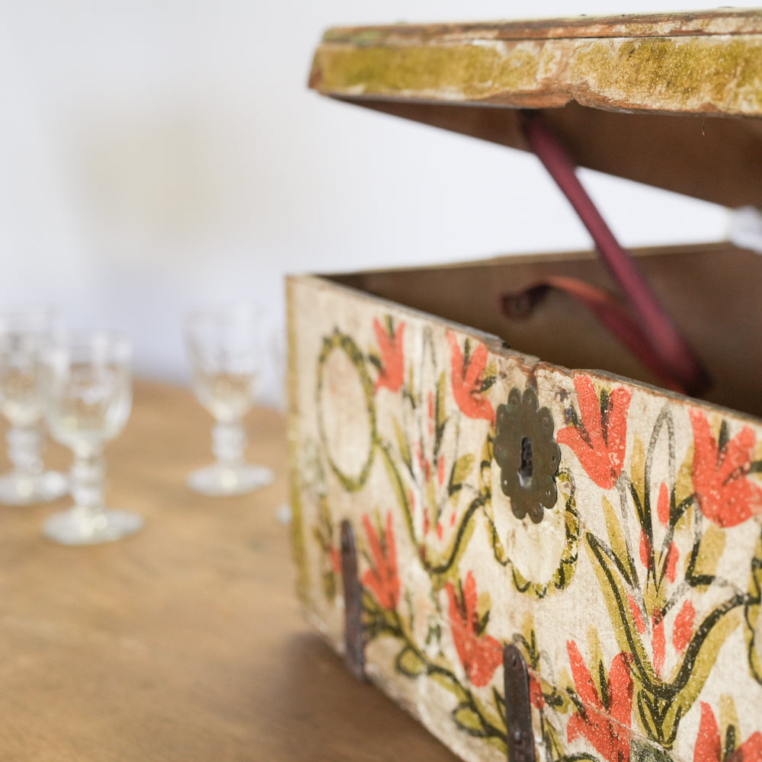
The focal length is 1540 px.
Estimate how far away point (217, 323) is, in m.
1.071
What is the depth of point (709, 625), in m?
0.548
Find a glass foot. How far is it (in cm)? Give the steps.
Location: (91, 526)
Edge pixels: (43, 529), (142, 523)
Size in the image = sqrt((142 - 43)**2 + (529 - 523)**2) = 99 px
Physical size ~ 6.3 cm
Depth = focal length * physical size / size in the image = 1540 * 6.3 / 99 = 98.0 cm
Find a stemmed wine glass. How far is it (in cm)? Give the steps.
Location: (88, 430)
Edge pixels: (89, 543), (91, 333)
Size in the image = sqrt((91 - 89)**2 + (543 - 333)**2) = 210 px
Physical size ~ 13.2 cm
Depth = focal length * physical size / size in the image = 1540 * 13.2 / 210 = 96.8 cm
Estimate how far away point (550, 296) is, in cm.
80.7
